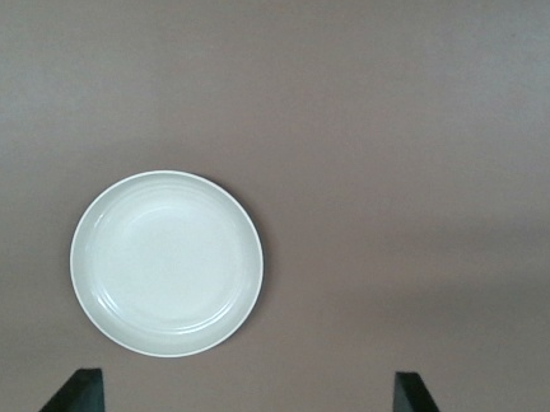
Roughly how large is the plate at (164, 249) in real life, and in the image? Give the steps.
Physical size: about 19.8 cm
Edges: (70, 263), (262, 263)
Apparent size = 262 - 70 = 192 px
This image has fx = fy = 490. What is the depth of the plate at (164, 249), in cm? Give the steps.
Distance from the camera = focal length * physical size / apparent size = 490 * 19.8 / 192 = 50.5 cm
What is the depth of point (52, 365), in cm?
54.5
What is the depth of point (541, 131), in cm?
52.2
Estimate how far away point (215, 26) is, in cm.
50.2
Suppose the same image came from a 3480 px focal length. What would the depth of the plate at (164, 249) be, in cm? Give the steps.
Distance from the camera = focal length * physical size / apparent size = 3480 * 19.8 / 192 = 358.9 cm
